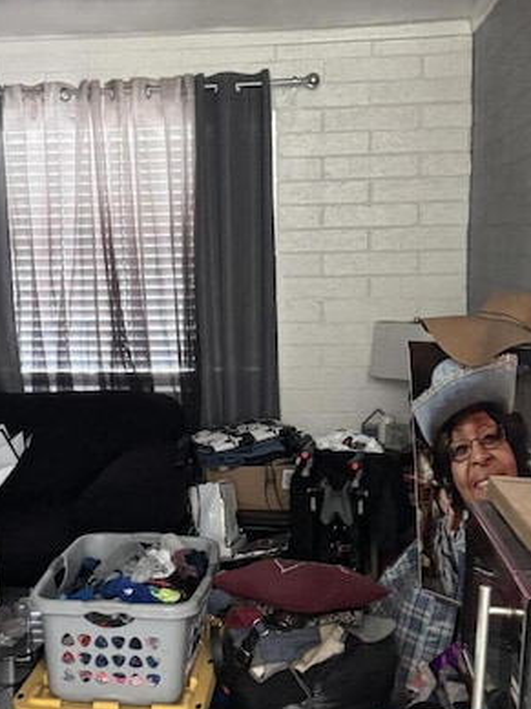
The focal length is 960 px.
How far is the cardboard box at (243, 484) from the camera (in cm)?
382.6
